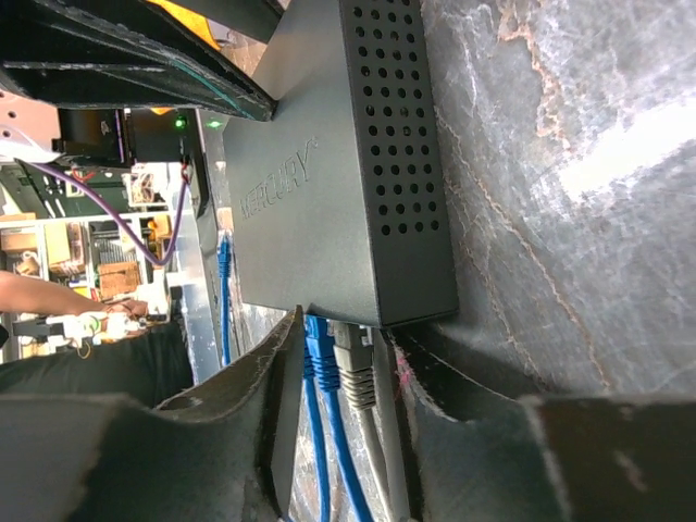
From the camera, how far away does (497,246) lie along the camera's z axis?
0.100 m

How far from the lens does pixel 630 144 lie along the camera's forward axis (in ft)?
0.231

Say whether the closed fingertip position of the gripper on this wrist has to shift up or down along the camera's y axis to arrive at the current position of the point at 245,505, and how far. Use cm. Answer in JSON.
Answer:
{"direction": "down", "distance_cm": 1.7}

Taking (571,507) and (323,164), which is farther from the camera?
(323,164)

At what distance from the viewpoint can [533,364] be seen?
0.095m

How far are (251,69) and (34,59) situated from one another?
6.16 inches

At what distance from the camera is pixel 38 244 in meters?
3.384

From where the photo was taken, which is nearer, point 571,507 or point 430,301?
point 571,507

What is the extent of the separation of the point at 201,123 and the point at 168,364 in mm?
705

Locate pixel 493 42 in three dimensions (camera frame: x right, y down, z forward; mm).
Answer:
(33, -49, 94)

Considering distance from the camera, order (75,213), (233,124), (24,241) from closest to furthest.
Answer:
(233,124) < (24,241) < (75,213)

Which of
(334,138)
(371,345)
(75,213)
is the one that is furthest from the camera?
(75,213)

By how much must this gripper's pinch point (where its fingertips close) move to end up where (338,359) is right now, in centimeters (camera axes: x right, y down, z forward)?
(-0.1, 1.5, 0.6)

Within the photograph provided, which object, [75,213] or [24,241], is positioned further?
[75,213]

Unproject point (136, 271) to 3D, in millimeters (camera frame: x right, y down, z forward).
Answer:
(-1793, 79, 3624)

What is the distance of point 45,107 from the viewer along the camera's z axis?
15.62 inches

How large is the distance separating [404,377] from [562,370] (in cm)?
3.3

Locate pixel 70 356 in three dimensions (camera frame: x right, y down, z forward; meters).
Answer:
(-0.600, 0.205, 0.917)

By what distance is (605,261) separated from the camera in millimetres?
77

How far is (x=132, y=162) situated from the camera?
47.6 cm

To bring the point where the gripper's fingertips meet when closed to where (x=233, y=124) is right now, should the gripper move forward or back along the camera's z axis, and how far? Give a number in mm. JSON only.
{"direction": "forward", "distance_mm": 67}

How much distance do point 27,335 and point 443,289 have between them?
1114 mm

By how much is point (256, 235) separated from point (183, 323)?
2.802 ft

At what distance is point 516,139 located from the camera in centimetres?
9.1

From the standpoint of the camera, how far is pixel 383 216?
0.106 meters

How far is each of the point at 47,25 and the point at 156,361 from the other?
98.2cm

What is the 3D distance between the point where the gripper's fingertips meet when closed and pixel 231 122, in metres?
0.131
